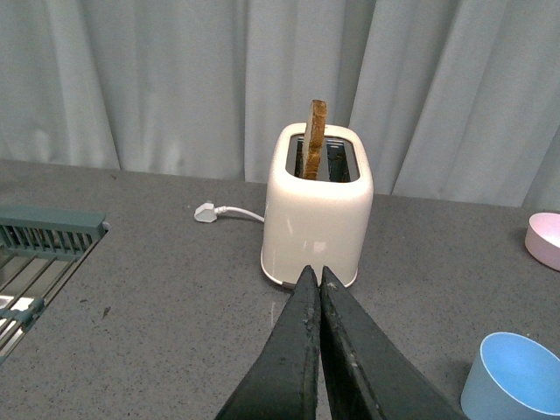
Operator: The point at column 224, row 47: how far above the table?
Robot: 25.4 cm
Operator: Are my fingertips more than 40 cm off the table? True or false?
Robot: false
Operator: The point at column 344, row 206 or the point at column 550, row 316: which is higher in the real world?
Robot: the point at column 344, row 206
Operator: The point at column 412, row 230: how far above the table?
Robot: 0.0 cm
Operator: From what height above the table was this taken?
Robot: 35.0 cm
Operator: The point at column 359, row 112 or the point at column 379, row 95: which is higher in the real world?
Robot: the point at column 379, row 95
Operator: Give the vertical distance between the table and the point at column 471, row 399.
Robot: 2.3 cm
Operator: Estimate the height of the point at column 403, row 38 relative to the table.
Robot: 28.9 cm
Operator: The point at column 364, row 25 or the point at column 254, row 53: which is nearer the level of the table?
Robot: the point at column 254, row 53
